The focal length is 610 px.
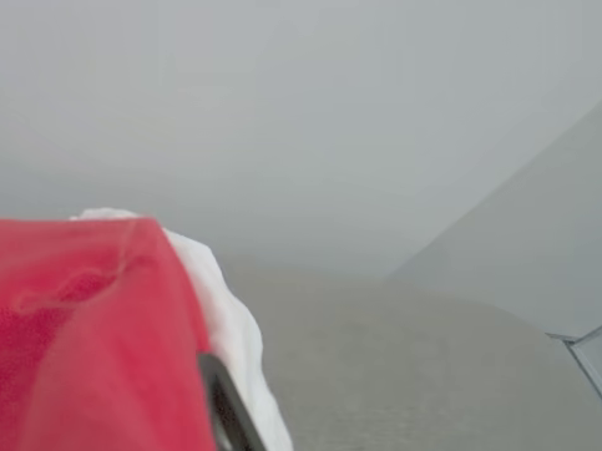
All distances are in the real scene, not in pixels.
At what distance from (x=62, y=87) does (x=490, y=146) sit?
403 mm

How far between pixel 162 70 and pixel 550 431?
0.439 metres

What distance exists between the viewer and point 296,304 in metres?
0.449

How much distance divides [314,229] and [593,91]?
0.276 m

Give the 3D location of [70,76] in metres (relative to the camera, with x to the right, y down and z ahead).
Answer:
(-0.153, -0.100, 0.400)

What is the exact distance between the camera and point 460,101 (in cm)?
56.8

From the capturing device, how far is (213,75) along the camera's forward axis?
1.466ft

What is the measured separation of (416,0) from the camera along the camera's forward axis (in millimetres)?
468

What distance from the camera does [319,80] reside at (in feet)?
1.598

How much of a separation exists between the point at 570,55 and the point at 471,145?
0.340ft

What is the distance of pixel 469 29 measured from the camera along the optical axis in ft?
1.667

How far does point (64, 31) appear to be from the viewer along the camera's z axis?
14.81 inches

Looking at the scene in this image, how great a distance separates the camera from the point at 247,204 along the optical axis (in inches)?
22.30

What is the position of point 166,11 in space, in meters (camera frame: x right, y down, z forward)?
(-0.086, -0.136, 0.395)

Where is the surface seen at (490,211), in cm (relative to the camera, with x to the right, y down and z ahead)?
(19.7, -1.3, 72.0)

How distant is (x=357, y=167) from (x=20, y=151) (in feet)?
0.967

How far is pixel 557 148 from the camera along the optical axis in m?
0.677
